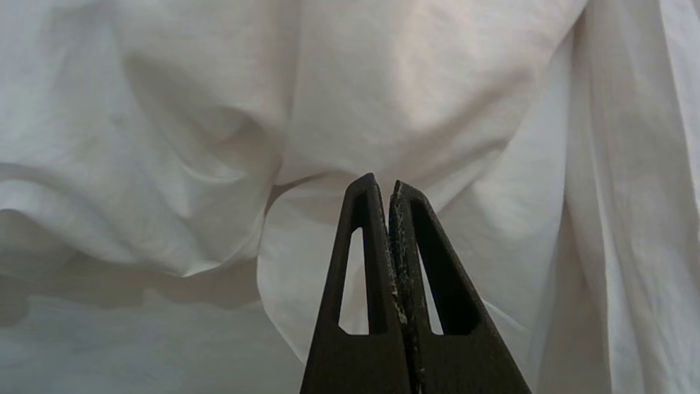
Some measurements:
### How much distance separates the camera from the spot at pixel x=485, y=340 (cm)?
7.9

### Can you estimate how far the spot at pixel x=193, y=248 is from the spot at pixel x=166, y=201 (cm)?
2.7

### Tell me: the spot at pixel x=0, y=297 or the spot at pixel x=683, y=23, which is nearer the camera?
spot at pixel x=683, y=23

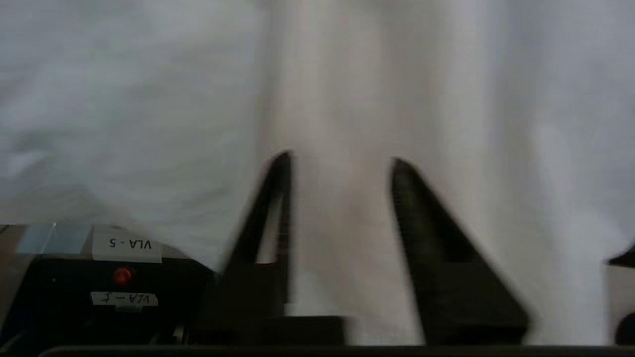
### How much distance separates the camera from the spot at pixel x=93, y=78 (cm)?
16.1

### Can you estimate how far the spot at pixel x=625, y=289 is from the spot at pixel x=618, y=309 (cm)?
2.2

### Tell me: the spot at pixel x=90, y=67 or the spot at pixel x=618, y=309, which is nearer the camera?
spot at pixel x=90, y=67

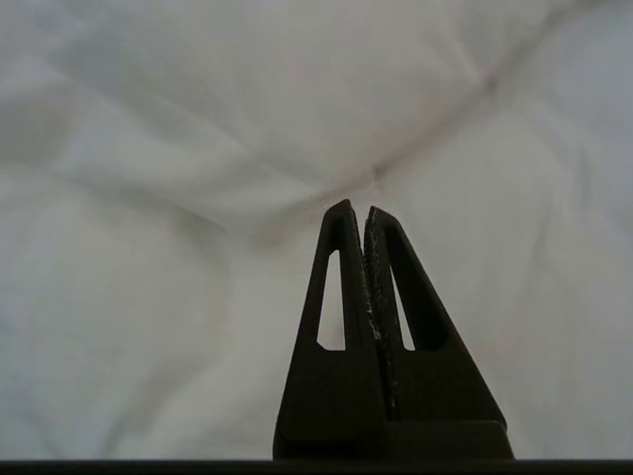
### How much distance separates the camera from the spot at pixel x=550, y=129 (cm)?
26.8

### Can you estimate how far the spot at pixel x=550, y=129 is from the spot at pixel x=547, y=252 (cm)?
8.6

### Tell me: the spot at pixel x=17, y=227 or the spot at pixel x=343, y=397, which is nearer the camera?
spot at pixel x=343, y=397

